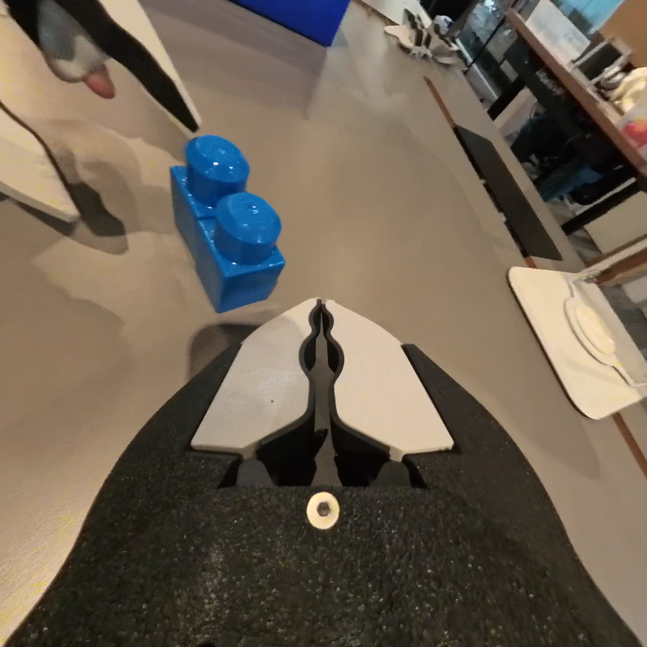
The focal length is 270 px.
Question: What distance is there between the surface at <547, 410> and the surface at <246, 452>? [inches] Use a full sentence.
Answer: From the surface at <547, 410> to the surface at <246, 452> it is 10.9 in.

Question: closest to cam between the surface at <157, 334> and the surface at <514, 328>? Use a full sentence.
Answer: Between the surface at <157, 334> and the surface at <514, 328>, the lens is nearest to the surface at <157, 334>.

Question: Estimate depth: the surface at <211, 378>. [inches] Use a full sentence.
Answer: Along the camera's viewing axis, the surface at <211, 378> is 3.2 in out.

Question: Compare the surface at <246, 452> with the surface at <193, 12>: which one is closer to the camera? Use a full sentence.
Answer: Between the surface at <246, 452> and the surface at <193, 12>, the one more in the foreground is the surface at <246, 452>.

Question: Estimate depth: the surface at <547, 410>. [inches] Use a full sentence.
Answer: In camera coordinates, the surface at <547, 410> has a depth of 9.2 in.

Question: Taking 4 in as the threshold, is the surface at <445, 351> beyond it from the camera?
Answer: yes

